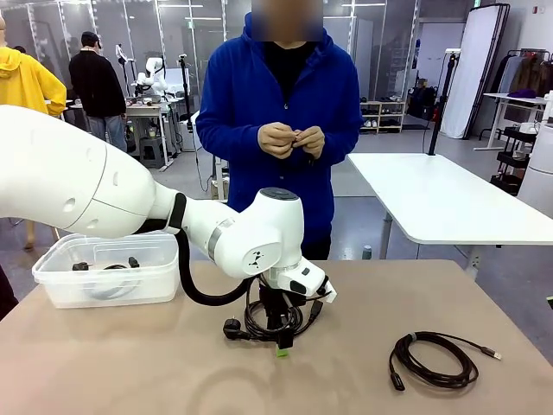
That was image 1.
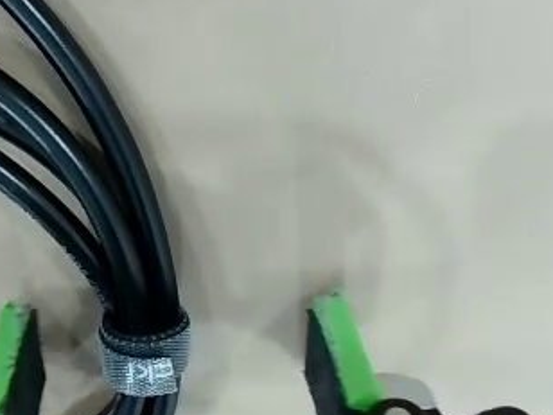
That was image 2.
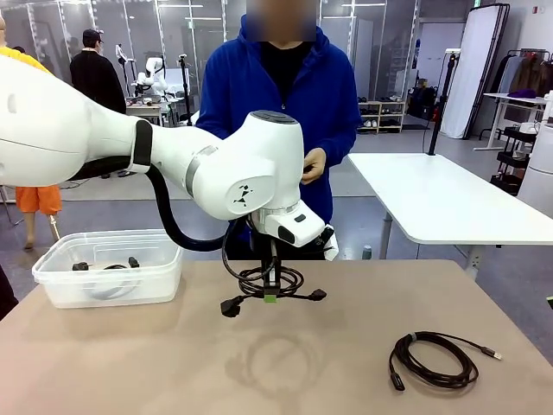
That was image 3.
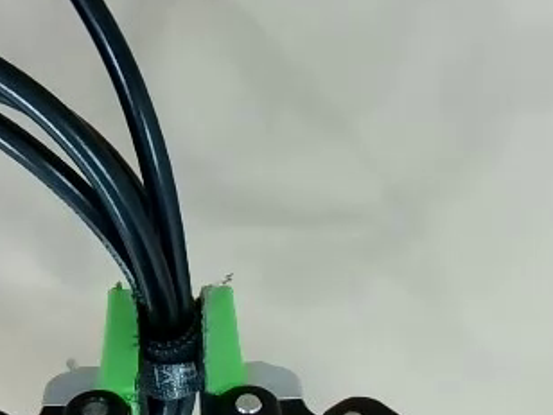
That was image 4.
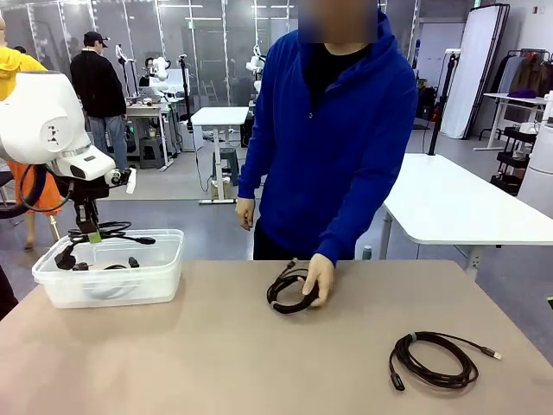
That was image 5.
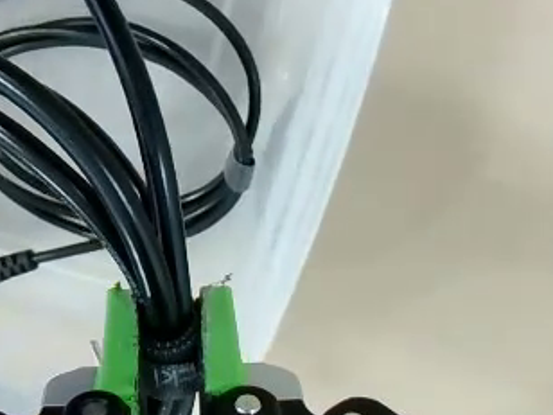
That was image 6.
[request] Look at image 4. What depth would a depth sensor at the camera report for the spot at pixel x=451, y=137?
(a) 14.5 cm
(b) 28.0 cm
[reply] (b) 28.0 cm
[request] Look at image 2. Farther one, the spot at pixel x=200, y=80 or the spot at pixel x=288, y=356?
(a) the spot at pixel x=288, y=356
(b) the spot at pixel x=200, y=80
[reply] (a) the spot at pixel x=288, y=356
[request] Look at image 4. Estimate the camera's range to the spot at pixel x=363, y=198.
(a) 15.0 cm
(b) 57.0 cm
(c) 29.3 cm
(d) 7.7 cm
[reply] (c) 29.3 cm
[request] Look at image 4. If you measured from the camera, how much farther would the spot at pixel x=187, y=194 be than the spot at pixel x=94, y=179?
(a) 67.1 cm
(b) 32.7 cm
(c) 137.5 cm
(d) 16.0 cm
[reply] (d) 16.0 cm
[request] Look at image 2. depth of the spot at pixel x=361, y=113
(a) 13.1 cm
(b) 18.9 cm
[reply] (a) 13.1 cm
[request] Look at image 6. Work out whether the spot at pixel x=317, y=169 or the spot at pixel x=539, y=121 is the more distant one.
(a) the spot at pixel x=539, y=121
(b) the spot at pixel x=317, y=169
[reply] (a) the spot at pixel x=539, y=121
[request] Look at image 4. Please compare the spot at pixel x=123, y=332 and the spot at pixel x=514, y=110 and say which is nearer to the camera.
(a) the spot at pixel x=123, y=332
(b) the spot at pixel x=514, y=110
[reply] (a) the spot at pixel x=123, y=332
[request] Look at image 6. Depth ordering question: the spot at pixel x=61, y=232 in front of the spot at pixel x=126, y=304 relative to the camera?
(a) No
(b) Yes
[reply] (a) No
